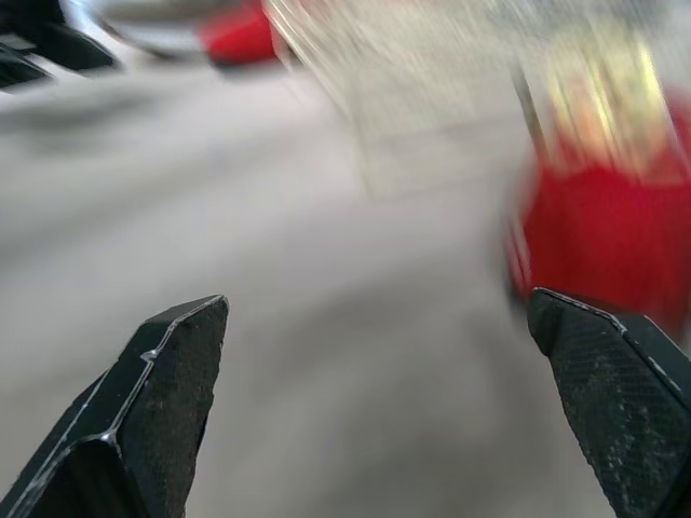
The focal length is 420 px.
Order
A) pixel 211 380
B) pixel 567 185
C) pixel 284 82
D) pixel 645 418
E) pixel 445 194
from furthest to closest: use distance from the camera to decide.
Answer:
pixel 284 82
pixel 445 194
pixel 567 185
pixel 211 380
pixel 645 418

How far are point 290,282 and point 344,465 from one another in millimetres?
72

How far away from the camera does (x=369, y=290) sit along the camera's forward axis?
0.499ft

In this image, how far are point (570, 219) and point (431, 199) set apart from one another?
7.8cm

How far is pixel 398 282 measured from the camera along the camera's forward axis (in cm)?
15.5

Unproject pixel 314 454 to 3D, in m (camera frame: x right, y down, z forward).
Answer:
(-0.007, 0.047, 0.106)

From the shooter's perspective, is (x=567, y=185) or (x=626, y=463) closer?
(x=626, y=463)

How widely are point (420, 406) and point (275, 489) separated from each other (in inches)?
1.68

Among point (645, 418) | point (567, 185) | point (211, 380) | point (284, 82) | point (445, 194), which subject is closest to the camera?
point (645, 418)

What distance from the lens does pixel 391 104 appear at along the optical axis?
26.3 cm

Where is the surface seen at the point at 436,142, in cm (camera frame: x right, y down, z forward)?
(5.1, -6.7, 22.8)

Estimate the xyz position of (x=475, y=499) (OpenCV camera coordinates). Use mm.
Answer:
(29, 51, 91)

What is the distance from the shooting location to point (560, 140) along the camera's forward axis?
0.416 ft

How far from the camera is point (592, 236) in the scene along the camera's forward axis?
0.121 meters

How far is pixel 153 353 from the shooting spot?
6.7 centimetres

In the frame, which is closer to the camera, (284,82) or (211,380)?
(211,380)

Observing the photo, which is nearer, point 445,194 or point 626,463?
point 626,463

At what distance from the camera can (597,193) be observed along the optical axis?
0.393 ft

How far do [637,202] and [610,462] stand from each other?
0.260 feet

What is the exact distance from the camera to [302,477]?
10.1cm

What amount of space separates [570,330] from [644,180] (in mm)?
65

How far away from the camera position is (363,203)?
0.196 m
